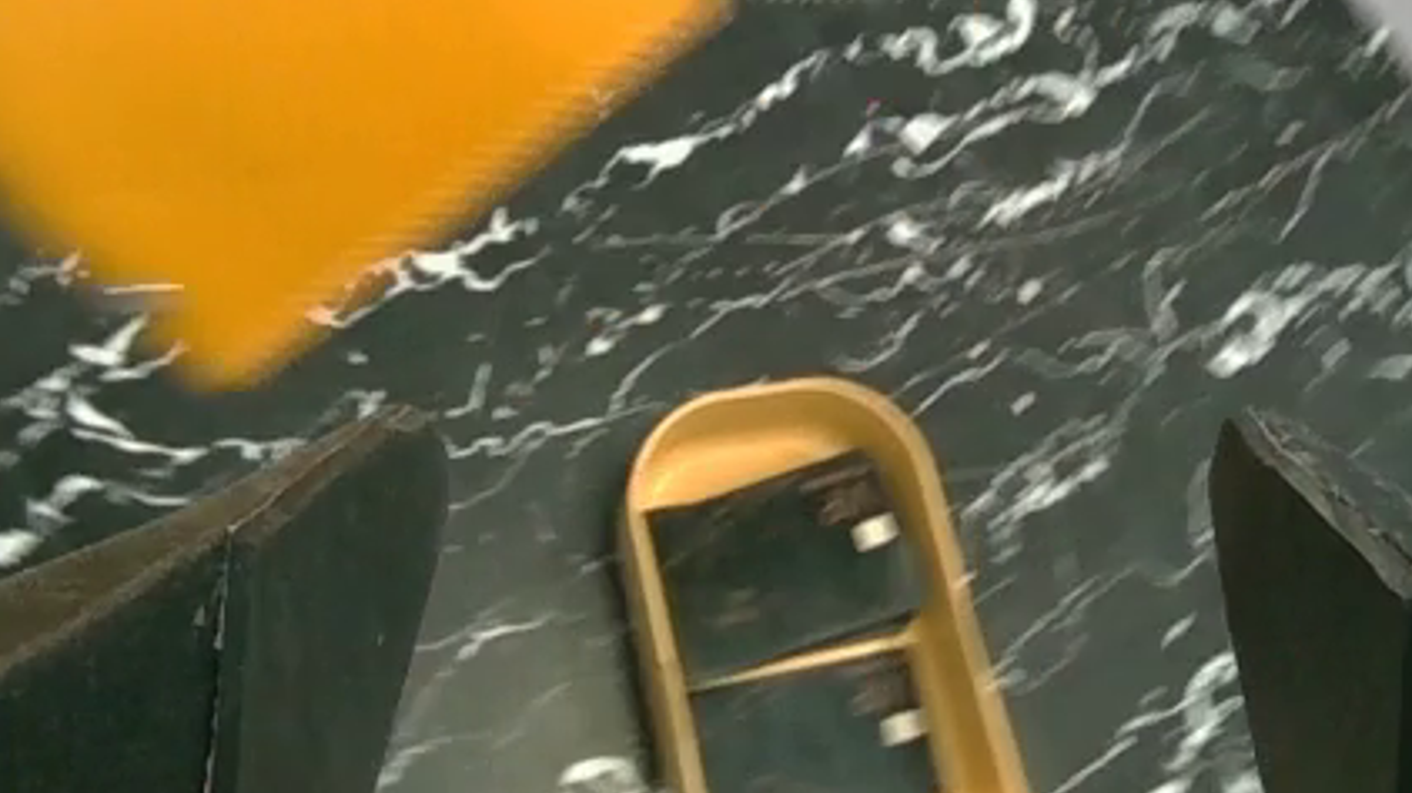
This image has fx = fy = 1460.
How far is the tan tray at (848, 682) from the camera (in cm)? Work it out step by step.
True span ≈ 11.1 cm
Endpoints: (656, 731), (983, 649)
Span in the image = √((983 - 656)² + (731 - 649)²) = 337 px
Depth = focal length · true span / span in the image = 1460 · 11.1 / 337 = 48.1 cm
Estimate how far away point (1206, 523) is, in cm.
56.5
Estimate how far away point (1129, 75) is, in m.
0.65
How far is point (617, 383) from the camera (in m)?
0.52
